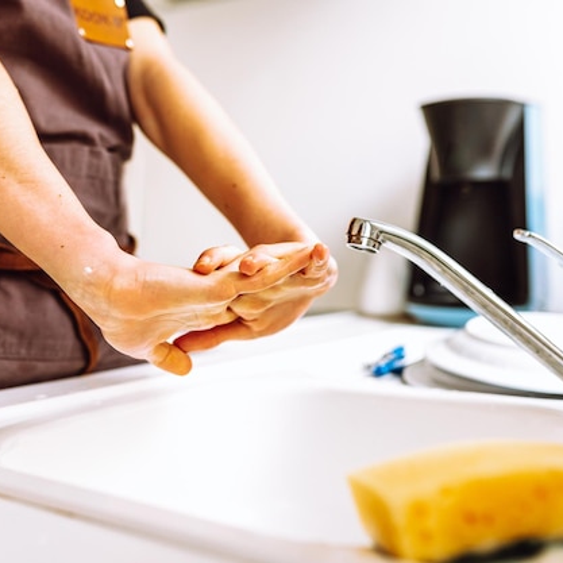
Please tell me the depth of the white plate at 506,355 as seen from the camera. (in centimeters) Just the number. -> 117.6
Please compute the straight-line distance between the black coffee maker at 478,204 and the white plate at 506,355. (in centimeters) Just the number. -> 43.4
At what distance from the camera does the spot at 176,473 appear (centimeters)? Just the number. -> 105.0
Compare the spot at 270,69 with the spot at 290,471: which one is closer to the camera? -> spot at 290,471
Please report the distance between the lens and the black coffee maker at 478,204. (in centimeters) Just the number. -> 156.8
